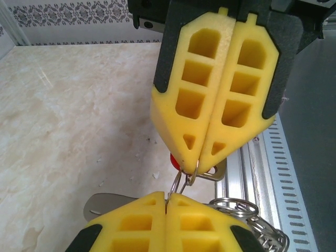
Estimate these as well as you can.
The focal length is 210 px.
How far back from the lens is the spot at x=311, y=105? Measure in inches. 16.7 inches or so.
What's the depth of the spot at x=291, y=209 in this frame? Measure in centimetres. Maybe 30.2 centimetres.
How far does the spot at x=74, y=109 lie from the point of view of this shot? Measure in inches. The camera is 19.3 inches from the spot at x=74, y=109.
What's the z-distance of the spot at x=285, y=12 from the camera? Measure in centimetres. About 7.9 centimetres.
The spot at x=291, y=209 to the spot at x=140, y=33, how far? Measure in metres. They're about 0.665 metres apart.
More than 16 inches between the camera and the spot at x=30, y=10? Yes.
